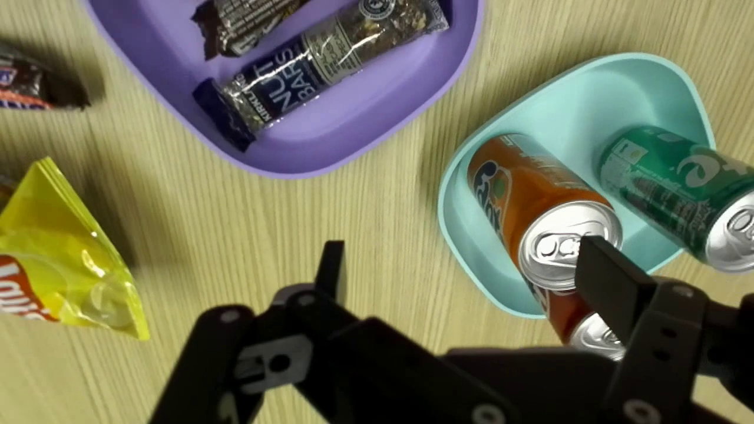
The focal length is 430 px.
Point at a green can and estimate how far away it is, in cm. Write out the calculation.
Location: (684, 186)
Opposite edges: (667, 233), (706, 146)
Size in pixels = sqrt((706 - 667)^2 + (233 - 146)^2) = 95 px
Real size ≈ 5.6 cm
Depth = focal length * real size / size in pixels = 430 * 5.6 / 95 = 25.3 cm
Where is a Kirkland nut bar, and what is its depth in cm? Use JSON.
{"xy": [373, 25], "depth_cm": 23.3}
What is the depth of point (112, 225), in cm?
30.3
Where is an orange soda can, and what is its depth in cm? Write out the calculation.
Location: (545, 209)
Opposite edges: (502, 240), (575, 174)
Size in pixels = sqrt((575 - 502)^2 + (240 - 174)^2) = 98 px
Real size ≈ 5.1 cm
Depth = focal length * real size / size in pixels = 430 * 5.1 / 98 = 22.4 cm
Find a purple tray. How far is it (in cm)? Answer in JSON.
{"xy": [328, 133], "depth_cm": 28.3}
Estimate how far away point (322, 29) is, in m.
0.236
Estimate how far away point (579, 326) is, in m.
0.223
